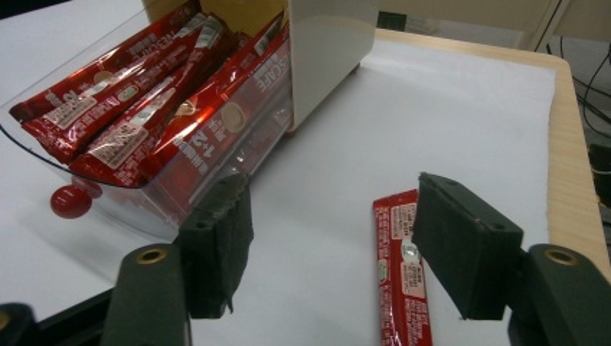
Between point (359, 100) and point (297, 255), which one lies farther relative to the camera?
point (359, 100)

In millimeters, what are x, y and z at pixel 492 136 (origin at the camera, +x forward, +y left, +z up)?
(244, -146, 29)

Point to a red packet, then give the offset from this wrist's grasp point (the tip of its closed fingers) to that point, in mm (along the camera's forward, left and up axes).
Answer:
(399,271), offset (38, -37, -41)

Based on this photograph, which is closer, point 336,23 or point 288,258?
point 288,258

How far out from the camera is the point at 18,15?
1.669 feet

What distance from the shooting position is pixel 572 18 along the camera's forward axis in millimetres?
1204

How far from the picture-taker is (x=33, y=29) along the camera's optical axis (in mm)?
427

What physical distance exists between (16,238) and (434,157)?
0.888 feet

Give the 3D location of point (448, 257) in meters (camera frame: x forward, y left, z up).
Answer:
(0.081, -0.037, -0.022)

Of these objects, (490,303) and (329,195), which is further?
(329,195)

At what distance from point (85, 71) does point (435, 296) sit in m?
0.238

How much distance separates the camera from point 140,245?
17.8 centimetres

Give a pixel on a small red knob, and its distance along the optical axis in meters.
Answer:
(69, 199), 0.155 meters

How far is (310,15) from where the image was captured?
18.6 cm

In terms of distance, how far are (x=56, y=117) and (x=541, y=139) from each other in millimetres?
330

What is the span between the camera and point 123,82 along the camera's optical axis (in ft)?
0.640

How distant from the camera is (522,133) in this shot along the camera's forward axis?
0.246 m

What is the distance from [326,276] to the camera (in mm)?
162

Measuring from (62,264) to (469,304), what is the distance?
0.646 feet
